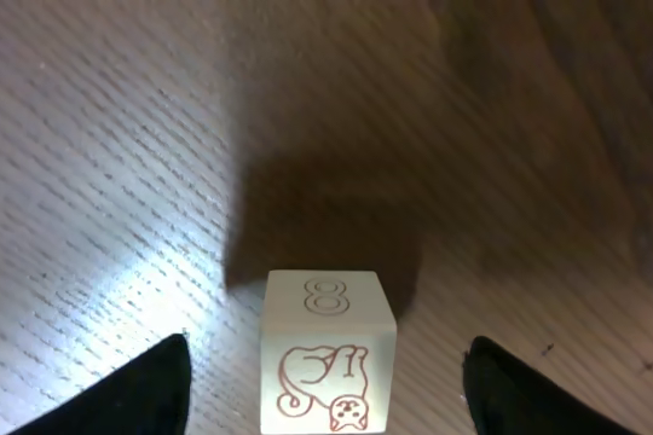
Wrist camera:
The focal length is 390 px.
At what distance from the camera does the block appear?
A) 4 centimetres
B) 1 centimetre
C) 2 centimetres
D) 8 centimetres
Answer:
D)
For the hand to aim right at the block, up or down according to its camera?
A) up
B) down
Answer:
A)
